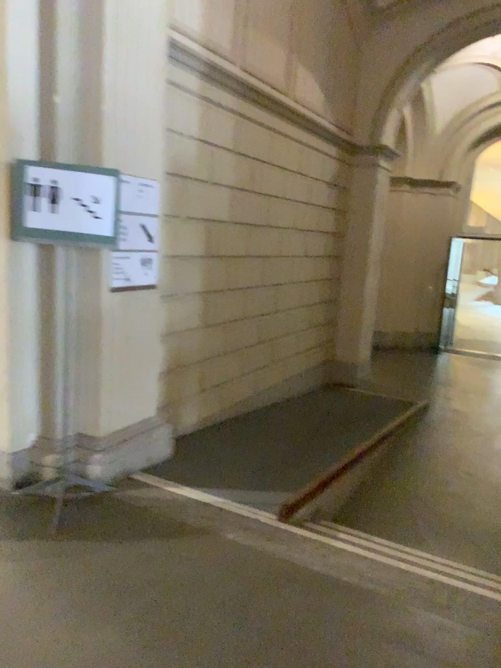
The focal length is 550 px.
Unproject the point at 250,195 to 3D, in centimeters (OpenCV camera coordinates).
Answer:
(-1, -120, 486)

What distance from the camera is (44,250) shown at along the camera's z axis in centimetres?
306

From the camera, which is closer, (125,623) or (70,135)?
(125,623)

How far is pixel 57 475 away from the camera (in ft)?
10.4

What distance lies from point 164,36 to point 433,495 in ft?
12.5

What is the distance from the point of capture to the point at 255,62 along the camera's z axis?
4723mm

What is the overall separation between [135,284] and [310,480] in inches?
67.6

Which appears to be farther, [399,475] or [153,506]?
[399,475]

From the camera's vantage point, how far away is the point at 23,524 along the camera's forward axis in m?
2.81

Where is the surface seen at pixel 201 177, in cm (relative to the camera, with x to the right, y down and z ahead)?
(-38, -117, 420)

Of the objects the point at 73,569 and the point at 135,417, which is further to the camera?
the point at 135,417

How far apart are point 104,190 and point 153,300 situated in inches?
39.0

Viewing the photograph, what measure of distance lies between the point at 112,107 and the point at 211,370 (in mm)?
2291

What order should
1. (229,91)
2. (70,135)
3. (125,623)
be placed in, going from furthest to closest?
1. (229,91)
2. (70,135)
3. (125,623)

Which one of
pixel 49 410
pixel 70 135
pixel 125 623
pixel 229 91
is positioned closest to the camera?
pixel 125 623

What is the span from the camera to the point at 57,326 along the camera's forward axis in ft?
10.4

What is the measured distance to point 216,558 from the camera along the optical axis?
2.62m

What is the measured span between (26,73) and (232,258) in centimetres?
225

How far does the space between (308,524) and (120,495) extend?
1.08 meters

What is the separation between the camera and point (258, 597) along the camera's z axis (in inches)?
93.0

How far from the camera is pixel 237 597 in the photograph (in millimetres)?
2354

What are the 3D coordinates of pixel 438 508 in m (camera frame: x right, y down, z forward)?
(1.39, 1.32, 4.12)

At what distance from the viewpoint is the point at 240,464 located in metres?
3.83
